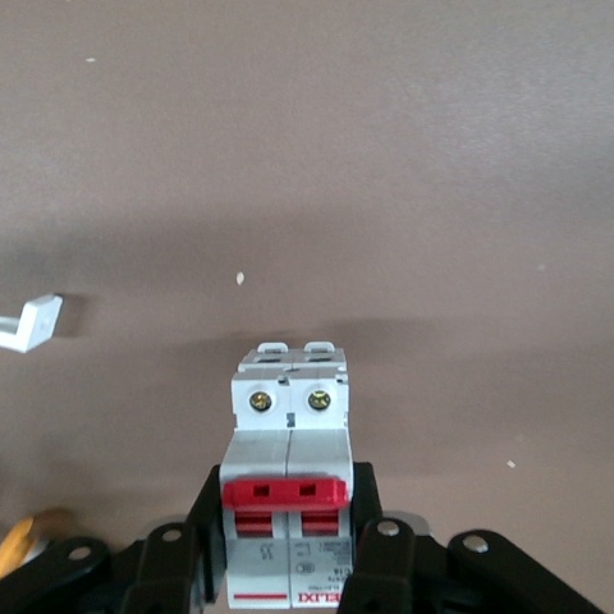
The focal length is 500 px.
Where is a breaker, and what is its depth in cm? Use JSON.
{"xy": [285, 476], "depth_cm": 13.3}
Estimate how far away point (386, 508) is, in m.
0.25
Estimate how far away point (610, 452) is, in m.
0.24
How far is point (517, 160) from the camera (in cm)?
20.7
